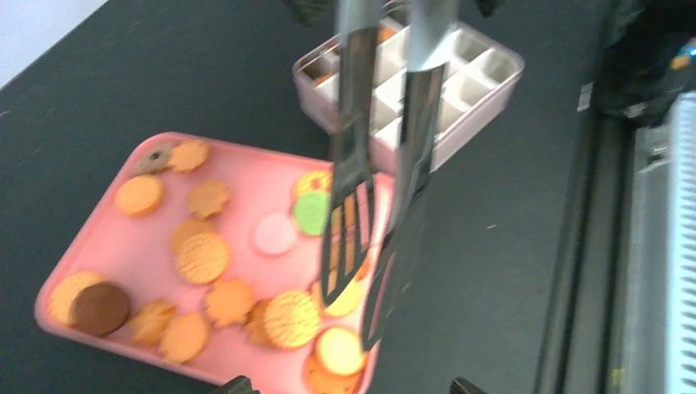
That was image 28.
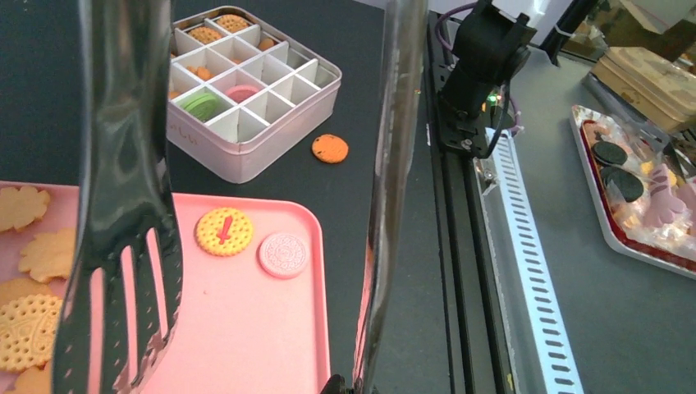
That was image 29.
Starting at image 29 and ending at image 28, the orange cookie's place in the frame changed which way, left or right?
left
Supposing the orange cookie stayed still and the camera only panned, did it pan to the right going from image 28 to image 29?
no
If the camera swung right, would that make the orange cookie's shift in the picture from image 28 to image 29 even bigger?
no
